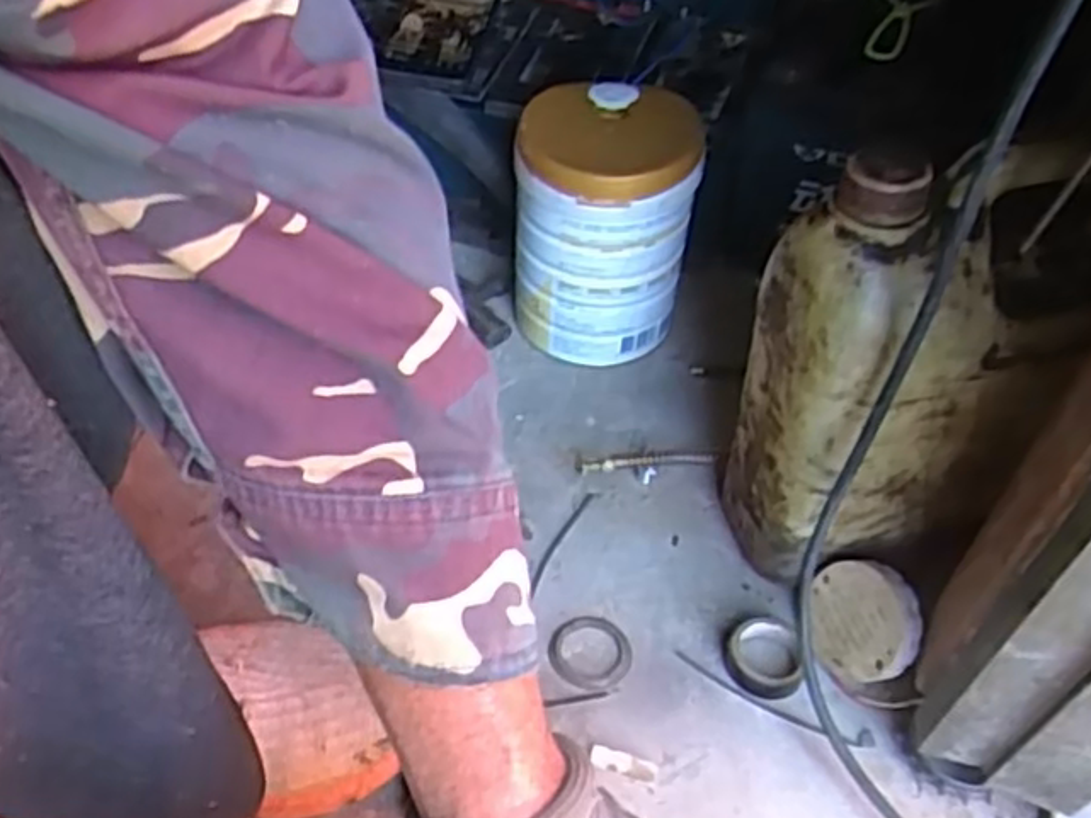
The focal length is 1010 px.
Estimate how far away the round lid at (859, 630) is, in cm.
58.0
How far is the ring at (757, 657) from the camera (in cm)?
59.7
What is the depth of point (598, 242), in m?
0.684
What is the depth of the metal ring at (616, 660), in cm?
61.4
